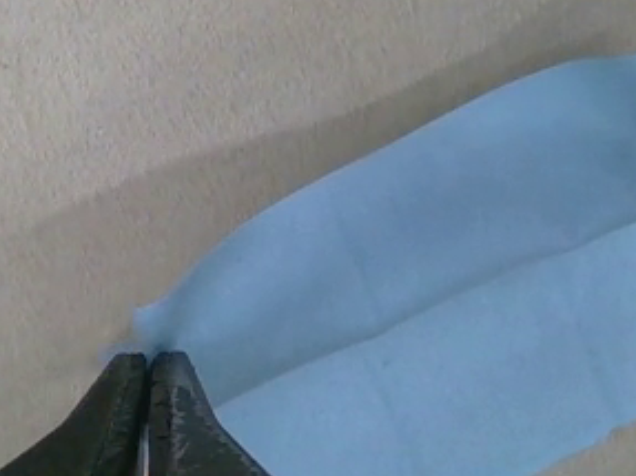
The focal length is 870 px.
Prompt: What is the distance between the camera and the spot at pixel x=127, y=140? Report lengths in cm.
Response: 16.8 cm

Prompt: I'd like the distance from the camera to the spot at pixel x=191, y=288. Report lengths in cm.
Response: 15.8 cm

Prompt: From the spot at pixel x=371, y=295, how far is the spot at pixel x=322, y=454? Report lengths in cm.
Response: 4.0 cm

